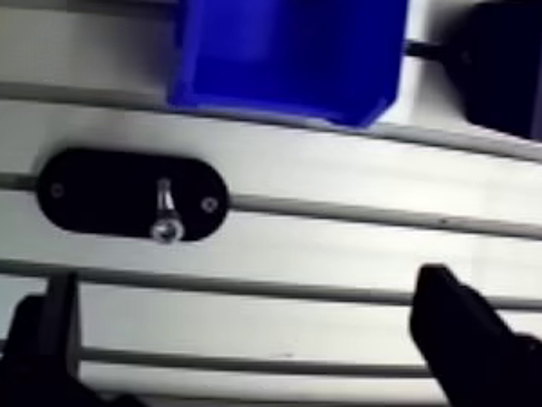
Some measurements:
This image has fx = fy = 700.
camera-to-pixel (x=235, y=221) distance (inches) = 15.5
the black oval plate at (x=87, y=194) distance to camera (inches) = 14.2
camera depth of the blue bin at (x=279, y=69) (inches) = 14.7
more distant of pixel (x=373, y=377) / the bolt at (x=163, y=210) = pixel (x=373, y=377)
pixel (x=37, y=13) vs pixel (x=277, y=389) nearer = pixel (x=37, y=13)
